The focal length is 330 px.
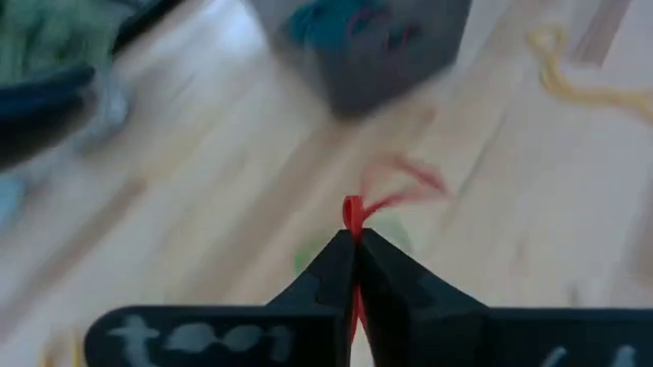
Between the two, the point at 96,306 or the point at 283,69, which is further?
the point at 283,69

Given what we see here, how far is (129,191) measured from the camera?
0.287 metres

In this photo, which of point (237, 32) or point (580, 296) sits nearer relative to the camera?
point (580, 296)

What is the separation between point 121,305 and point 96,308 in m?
0.021

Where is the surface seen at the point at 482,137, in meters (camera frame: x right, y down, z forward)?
(0.110, -0.036, 0.235)

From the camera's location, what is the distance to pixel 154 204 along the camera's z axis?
0.272 metres

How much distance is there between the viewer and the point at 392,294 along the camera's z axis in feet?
0.227

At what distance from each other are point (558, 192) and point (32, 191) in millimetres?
444

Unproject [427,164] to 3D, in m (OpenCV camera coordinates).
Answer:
(0.070, -0.016, 0.234)

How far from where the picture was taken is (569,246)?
0.185 meters

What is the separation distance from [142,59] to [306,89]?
23.7cm

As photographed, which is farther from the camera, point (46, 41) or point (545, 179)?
point (46, 41)

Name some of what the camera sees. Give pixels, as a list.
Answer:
- red rubber band [355, 213]

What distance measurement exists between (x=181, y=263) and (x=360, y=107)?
180 mm

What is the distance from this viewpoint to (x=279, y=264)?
0.719ft

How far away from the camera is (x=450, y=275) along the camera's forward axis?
0.629ft

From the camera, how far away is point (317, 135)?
0.888ft

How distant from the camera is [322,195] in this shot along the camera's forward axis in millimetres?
240
